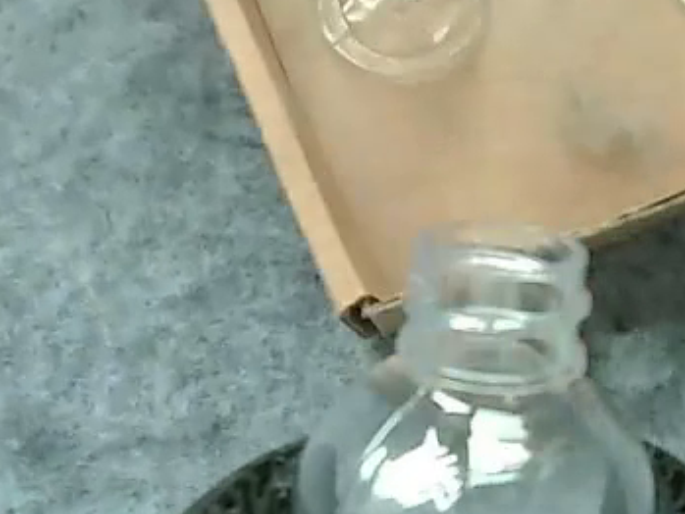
Q: From the camera, how far is the surface at 177,252?
1) 0.206m
2) 0.450m
A: 1) 0.206m
Q: Next: the surface at 364,22 or the surface at 631,491, which is closer to the camera?
1) the surface at 631,491
2) the surface at 364,22
A: 1) the surface at 631,491
Q: Between the surface at 477,416 and the surface at 617,79, which is nearer the lens?
1) the surface at 617,79
2) the surface at 477,416
A: 2) the surface at 477,416
Q: Tell me the distance from the camera to the surface at 256,102.
1) 0.163m
2) 0.077m
A: 1) 0.163m
